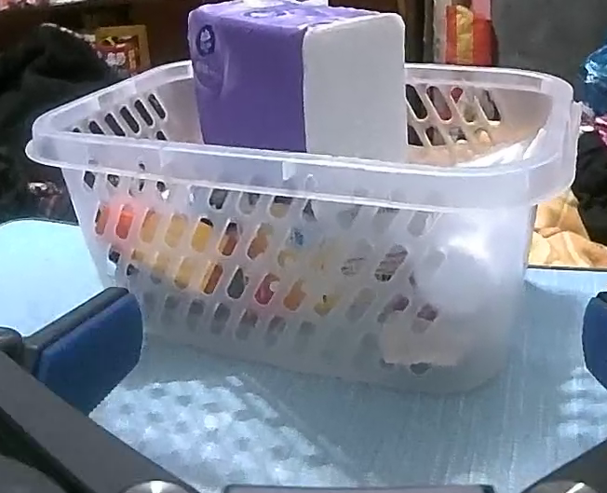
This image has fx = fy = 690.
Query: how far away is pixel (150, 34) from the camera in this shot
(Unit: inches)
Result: 109.3 in
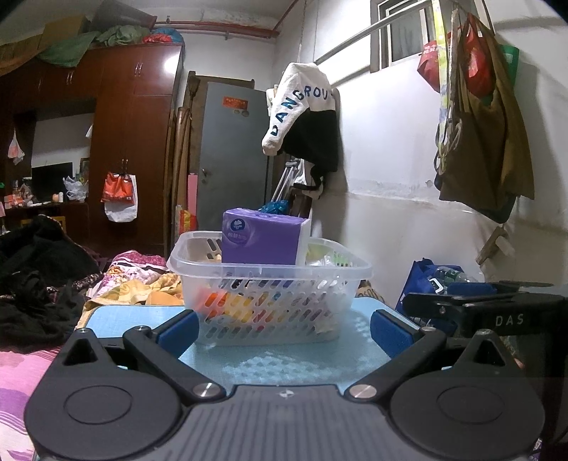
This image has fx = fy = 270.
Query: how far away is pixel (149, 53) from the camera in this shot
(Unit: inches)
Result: 68.4 in
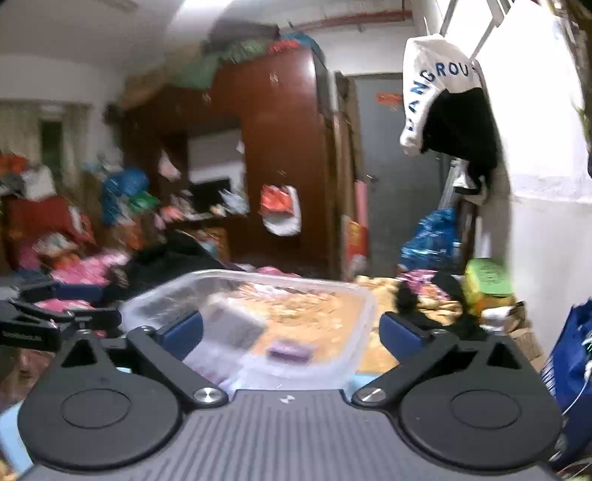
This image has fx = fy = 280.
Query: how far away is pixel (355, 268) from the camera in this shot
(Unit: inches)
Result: 102.6 in
